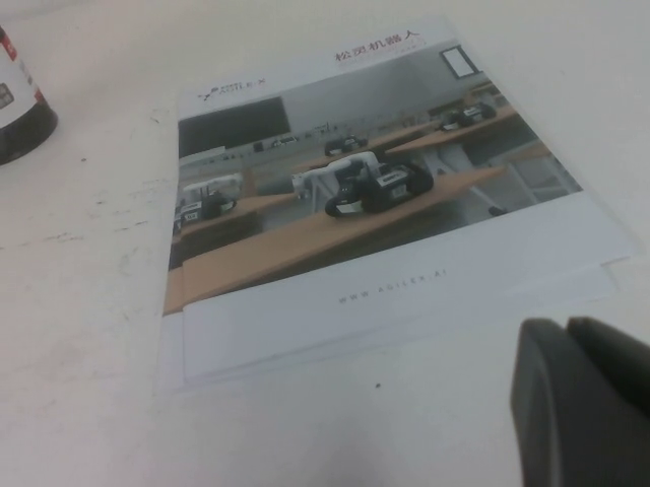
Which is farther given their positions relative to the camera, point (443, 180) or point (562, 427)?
point (443, 180)

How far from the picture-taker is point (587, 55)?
0.40m

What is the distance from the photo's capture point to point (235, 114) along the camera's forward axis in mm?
453

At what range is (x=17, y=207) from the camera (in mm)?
430

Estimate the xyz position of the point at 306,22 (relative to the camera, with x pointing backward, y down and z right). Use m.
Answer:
(-0.539, -0.200, -0.009)

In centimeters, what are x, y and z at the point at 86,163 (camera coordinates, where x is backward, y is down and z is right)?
(-45.1, -6.4, -16.8)

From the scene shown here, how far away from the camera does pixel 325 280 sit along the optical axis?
30.8cm

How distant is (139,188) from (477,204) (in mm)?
222

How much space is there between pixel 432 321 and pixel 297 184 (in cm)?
13.7

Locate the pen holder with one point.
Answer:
[20, 107]

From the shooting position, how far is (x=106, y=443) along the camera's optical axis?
0.894ft

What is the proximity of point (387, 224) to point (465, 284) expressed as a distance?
60 millimetres

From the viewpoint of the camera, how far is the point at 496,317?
267 millimetres

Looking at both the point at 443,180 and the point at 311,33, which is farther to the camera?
the point at 311,33

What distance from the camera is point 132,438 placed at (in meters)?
0.27

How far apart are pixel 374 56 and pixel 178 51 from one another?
19.6cm

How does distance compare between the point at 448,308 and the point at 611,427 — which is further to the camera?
the point at 448,308

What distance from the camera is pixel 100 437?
0.905 feet
